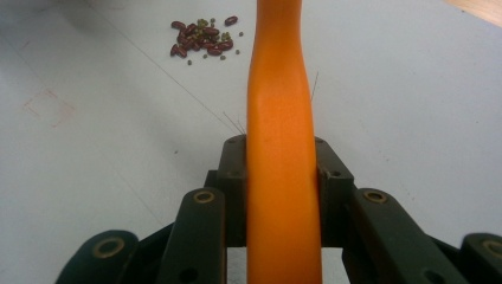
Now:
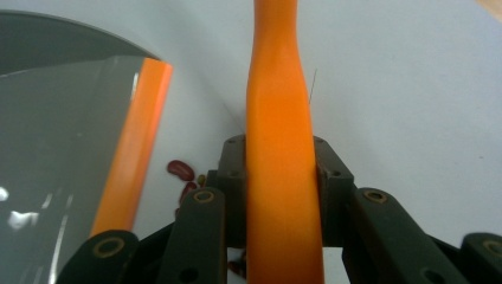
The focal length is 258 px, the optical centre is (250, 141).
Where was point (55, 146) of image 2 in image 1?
[113, 25]
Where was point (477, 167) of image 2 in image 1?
[334, 11]
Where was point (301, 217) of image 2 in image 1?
moved
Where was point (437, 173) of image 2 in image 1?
[312, 15]
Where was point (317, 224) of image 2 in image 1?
on the gripper
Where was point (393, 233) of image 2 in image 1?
on the gripper
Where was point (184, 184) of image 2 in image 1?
[180, 31]
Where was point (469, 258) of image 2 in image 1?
on the gripper
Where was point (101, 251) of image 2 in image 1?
on the gripper
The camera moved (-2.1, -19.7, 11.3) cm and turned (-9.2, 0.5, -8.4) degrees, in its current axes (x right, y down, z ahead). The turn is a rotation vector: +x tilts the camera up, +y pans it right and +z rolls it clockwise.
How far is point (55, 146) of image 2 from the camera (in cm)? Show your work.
Same point in image 1: (113, 25)
Lens distortion: small
Corrected for the turn = (113, 25) rotated by (9.2, -0.5, 8.4) degrees = (120, -52)
Disparity in y = -52 - 146 = -198 px
Pixels from centre = -52 - 141 = -193 px
Depth = (focal length × move down - pixels from centre × move ahead) / disparity = (258 × (-19.7) - (-193) × 11.3) / (-198) = (-5082.6 - (-2180.9)) / (-198) = -2901.7 / (-198) = 14.7 cm
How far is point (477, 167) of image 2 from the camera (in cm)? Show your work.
Same point in image 1: (334, 11)
Lens distortion: small
Corrected for the turn = (334, 11) rotated by (9.2, -0.5, 8.4) degrees = (363, -30)
Disparity in y = -30 - 167 = -197 px
Pixels from centre = -30 - 141 = -171 px
Depth = (focal length × move down - pixels from centre × move ahead) / disparity = (258 × (-19.7) - (-171) × 11.3) / (-197) = (-5082.6 - (-1932.3)) / (-197) = -3150.3 / (-197) = 16.0 cm
